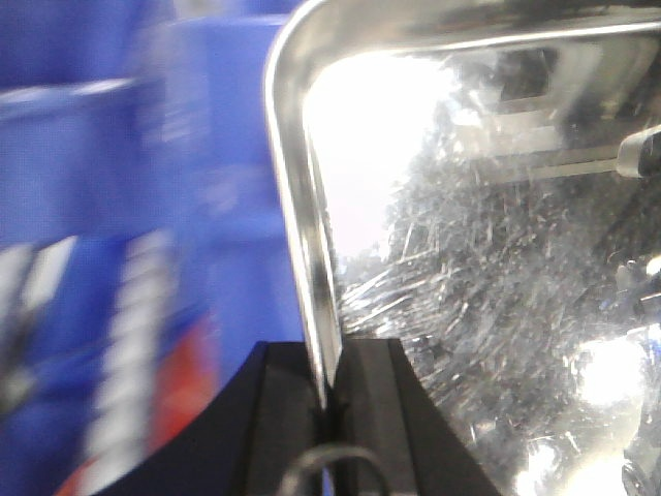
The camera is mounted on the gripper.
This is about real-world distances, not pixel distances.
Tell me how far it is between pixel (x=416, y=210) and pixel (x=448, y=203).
approximately 0.4 in

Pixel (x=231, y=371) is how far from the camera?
approximately 15.9 in

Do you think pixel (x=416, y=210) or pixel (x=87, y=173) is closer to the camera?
pixel (x=416, y=210)

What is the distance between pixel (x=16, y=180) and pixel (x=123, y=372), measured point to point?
approximately 8.7 in

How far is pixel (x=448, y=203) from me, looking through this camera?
approximately 6.5 in

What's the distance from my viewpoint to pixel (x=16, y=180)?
approximately 19.3 in

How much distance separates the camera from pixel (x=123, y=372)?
approximately 16.1 in

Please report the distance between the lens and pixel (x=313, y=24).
approximately 5.6 in

